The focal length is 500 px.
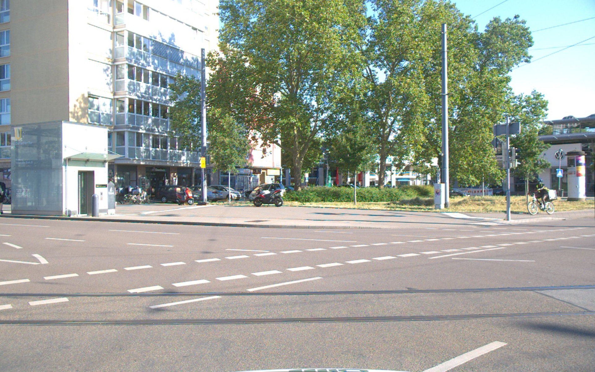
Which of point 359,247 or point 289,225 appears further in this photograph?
point 289,225

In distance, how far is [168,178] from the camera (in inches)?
1941

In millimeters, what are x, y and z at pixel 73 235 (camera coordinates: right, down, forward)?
(-6905, 1493, 15088)

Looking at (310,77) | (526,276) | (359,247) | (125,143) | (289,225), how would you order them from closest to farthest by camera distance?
(526,276), (359,247), (289,225), (125,143), (310,77)

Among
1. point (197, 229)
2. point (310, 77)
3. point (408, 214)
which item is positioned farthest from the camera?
point (310, 77)

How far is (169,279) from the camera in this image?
8101 millimetres

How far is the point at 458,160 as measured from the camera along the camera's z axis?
50865 millimetres

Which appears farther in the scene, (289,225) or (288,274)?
(289,225)

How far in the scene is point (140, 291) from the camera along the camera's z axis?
7407mm

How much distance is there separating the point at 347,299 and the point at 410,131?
34.7 m

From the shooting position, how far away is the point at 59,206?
76.5 feet

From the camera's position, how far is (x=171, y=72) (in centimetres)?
4766

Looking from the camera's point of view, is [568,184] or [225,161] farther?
[568,184]

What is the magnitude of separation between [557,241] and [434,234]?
3273 millimetres

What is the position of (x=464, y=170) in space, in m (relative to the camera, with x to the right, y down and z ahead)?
(16.11, -1.15, 49.57)

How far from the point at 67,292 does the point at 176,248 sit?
14.0 feet

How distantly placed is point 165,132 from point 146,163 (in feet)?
12.5

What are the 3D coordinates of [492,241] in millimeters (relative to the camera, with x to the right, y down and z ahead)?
(4746, 1398, 12467)

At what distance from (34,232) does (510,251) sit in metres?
14.1

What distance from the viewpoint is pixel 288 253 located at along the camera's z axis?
422 inches

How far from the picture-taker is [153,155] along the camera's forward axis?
45.4m

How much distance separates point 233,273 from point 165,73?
4142 centimetres

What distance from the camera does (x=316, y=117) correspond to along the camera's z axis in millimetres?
44994
